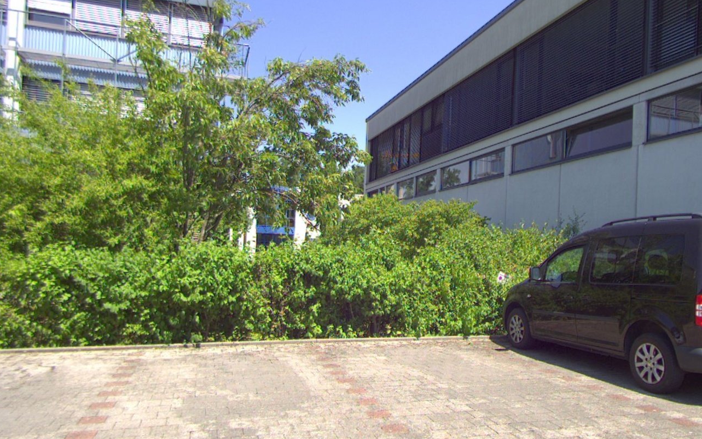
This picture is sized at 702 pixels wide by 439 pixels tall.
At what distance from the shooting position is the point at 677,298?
17.0 ft

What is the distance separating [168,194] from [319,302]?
296 centimetres

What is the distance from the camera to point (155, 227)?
901 centimetres

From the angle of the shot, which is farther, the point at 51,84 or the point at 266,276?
the point at 51,84

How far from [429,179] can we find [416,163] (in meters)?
1.24

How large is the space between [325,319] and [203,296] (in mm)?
1919

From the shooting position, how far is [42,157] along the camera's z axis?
8199 millimetres

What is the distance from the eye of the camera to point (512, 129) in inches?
685

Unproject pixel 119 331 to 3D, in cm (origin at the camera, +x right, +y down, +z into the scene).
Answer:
(-331, 155, 781)

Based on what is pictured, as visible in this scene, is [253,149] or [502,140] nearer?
[253,149]

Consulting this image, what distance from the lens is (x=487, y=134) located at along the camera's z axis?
19.0 m

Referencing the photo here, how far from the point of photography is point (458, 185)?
21.1 metres

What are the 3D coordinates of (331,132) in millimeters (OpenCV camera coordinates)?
(-420, -1819, 11924)

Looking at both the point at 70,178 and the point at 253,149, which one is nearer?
the point at 70,178

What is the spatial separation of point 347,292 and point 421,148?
1826cm

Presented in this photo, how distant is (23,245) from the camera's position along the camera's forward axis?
29.6 ft

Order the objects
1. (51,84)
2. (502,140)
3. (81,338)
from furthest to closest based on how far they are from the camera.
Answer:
1. (502,140)
2. (51,84)
3. (81,338)

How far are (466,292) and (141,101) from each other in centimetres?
636

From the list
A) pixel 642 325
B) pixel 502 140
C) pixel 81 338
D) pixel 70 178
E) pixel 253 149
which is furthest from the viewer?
pixel 502 140

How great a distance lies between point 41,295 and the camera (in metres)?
7.49

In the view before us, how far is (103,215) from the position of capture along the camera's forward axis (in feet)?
27.3

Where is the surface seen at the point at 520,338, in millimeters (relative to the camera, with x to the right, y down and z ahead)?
(2594, 1748, 8064)

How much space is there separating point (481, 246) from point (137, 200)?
6827mm
